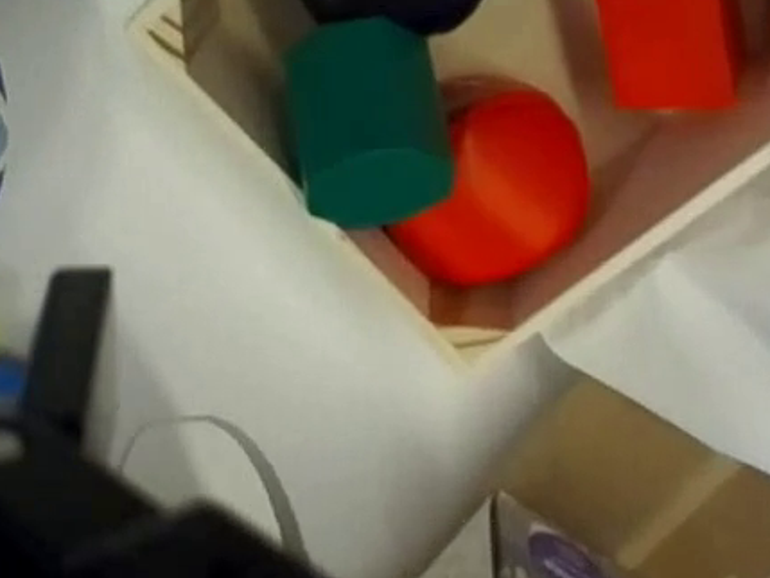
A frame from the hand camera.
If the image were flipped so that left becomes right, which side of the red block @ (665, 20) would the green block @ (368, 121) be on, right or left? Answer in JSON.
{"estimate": "right"}
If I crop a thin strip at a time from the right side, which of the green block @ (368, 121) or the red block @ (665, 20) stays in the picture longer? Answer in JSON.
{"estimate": "the green block"}
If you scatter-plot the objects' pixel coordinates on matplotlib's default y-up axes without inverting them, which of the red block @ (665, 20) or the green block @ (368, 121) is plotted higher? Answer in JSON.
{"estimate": "the green block"}
